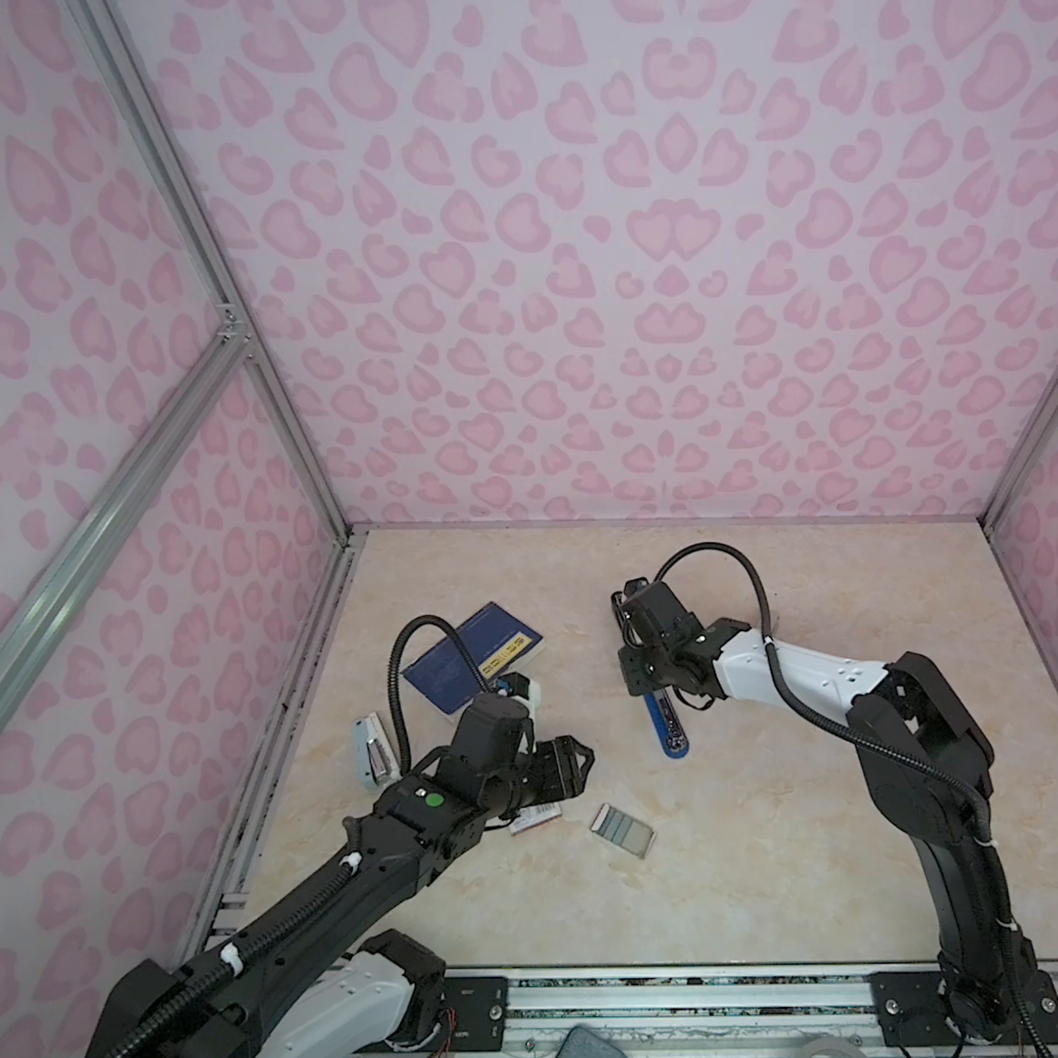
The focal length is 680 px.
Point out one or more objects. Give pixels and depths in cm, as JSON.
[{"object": "red white staple box", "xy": [529, 817], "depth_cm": 88.3}, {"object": "staple tray with staples", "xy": [631, 835], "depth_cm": 87.4}, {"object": "dark blue booklet", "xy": [500, 642], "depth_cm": 105.0}, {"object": "aluminium diagonal frame bar", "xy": [219, 356], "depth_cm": 87.9}, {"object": "small white clip object", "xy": [374, 749], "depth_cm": 94.6}]
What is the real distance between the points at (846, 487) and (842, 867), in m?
0.650
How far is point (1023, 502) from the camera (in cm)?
119.3
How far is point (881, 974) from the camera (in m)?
0.772
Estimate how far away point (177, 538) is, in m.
0.846
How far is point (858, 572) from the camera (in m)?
1.172
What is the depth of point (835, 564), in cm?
118.5
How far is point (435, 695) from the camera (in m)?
0.995
